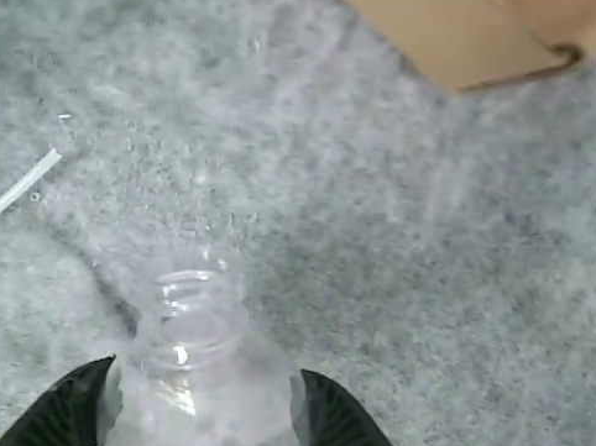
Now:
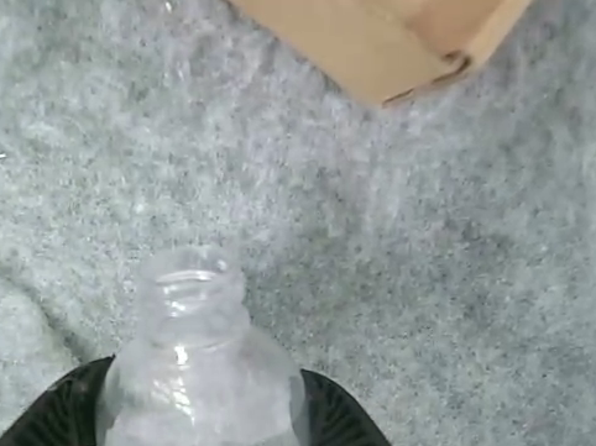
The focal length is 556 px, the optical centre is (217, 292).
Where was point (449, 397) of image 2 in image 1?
[488, 389]
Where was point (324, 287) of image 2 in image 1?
[377, 272]
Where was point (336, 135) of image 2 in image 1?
[407, 119]
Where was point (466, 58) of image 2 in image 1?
[577, 52]
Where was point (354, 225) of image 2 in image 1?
[414, 212]
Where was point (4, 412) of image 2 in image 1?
[50, 374]
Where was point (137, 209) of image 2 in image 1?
[198, 180]
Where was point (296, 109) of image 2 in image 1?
[369, 89]
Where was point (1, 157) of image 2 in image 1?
[65, 117]
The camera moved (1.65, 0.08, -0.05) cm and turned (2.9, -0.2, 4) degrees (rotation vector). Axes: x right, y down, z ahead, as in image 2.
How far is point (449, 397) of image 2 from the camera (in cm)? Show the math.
In image 1: (488, 389)
Lens distortion: small
Corrected for the turn = (488, 389) rotated by (-2.9, 0.2, -4) degrees = (500, 399)
Disparity in x = 500 - 449 = 51 px
Pixels from centre = 500 - 217 = 283 px
Depth = (focal length * move right - pixels from centre * move ahead) / disparity = (556 * 1.65 - 283 * (-0.05)) / 51 = (917.4 - (-14.15)) / 51 = 931.55 / 51 = 18.3 cm
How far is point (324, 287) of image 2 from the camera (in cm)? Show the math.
In image 1: (377, 272)
Lens distortion: small
Corrected for the turn = (377, 272) rotated by (-2.9, 0.2, -4) degrees = (378, 289)
Disparity in x = 378 - 324 = 54 px
Pixels from centre = 378 - 217 = 161 px
Depth = (focal length * move right - pixels from centre * move ahead) / disparity = (556 * 1.65 - 161 * (-0.05)) / 54 = (917.4 - (-8.05)) / 54 = 925.45 / 54 = 17.1 cm
